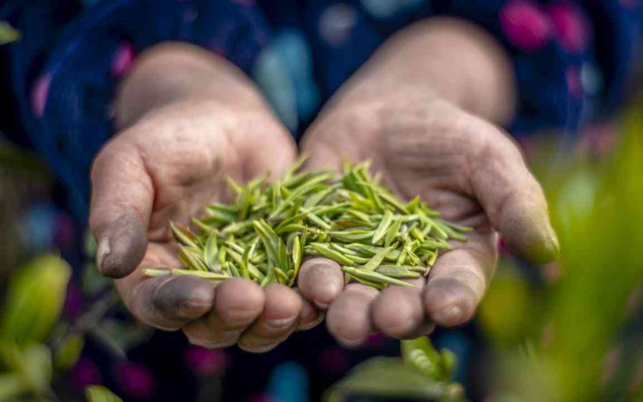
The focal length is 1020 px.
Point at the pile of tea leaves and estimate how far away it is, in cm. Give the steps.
Pixel: (315, 230)
Edges: (173, 235), (467, 227)
Apparent size = sqrt((467 - 173)^2 + (235 - 227)^2) = 294 px
Real size: about 12.5 cm
Distance = focal length * real size / apparent size = 1020 * 12.5 / 294 = 43.4 cm
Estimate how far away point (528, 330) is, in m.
0.321
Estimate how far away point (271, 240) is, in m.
0.429
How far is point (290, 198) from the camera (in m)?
0.450
